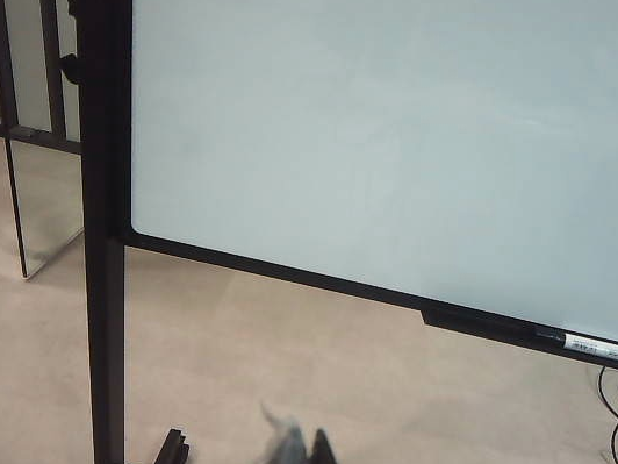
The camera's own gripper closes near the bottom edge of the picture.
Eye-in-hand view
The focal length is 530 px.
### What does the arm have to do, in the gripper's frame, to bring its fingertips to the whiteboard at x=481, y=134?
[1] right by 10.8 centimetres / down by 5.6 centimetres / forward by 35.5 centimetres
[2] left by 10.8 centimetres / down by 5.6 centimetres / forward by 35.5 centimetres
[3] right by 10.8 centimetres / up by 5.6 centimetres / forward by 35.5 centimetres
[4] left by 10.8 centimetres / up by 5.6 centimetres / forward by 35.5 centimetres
[1]

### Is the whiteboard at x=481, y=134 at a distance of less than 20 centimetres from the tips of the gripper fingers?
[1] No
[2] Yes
[1]

